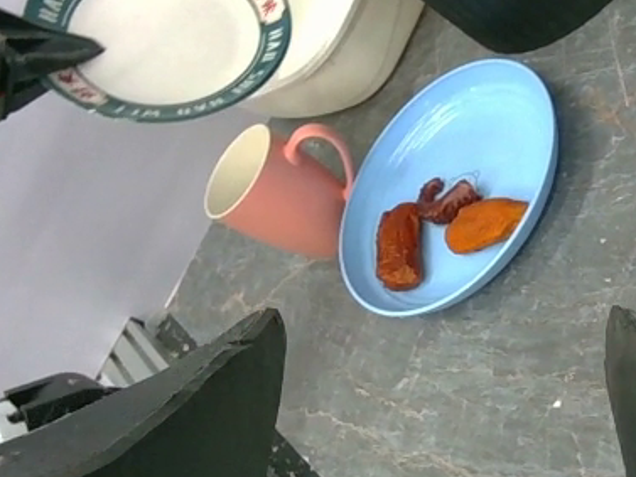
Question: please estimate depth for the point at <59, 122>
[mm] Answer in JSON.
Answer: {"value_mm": 819}

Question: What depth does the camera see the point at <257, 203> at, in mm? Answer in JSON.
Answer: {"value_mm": 553}

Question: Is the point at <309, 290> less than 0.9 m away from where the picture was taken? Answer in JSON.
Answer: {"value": true}

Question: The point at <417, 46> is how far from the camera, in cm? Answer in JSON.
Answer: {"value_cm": 65.4}

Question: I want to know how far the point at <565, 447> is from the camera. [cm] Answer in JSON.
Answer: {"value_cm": 36.1}

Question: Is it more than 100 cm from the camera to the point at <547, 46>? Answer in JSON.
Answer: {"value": false}

